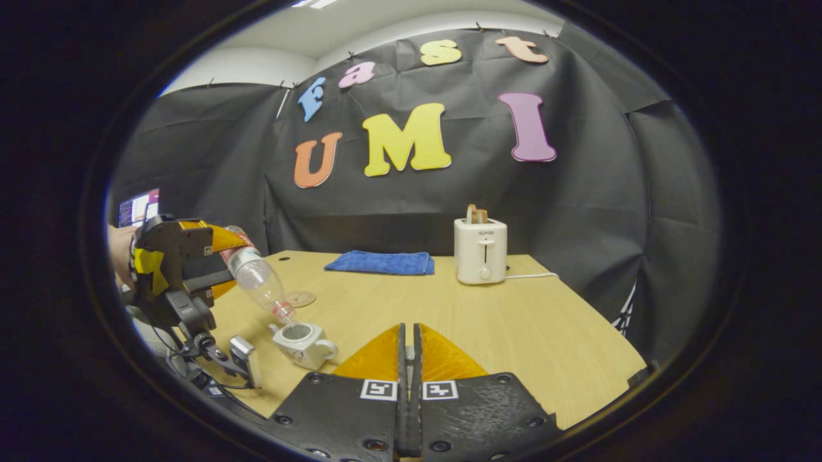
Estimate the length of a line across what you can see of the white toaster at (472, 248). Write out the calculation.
Physical span ≈ 12.6 cm
Edges: (454, 248), (506, 248)
Span in the image = 506 − 454 = 52 px
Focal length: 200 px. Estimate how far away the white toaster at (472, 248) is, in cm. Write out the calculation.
Depth = focal length × physical span / span in the image = 200 × 12.6 / 52 = 48.5 cm
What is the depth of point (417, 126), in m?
0.68
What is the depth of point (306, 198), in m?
0.92
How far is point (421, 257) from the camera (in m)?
0.70
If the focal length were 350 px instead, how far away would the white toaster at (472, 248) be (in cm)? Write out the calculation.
Depth = focal length × physical span / span in the image = 350 × 12.6 / 52 = 84.8 cm
